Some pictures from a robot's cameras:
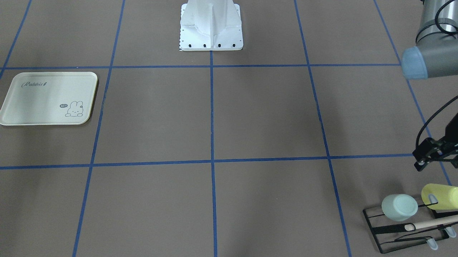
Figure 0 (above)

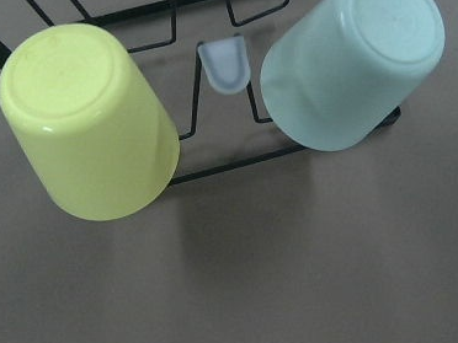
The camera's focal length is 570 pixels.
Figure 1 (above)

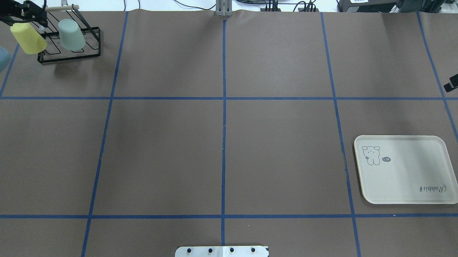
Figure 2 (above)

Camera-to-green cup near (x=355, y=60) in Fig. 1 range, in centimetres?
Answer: Approximately 23.7 cm.
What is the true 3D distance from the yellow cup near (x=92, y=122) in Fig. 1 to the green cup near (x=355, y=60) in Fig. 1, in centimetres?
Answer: About 11.0 cm.
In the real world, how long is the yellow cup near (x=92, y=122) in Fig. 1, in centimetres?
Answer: around 9.5 cm
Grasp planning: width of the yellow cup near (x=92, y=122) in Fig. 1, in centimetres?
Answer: It's about 6.1 cm across.
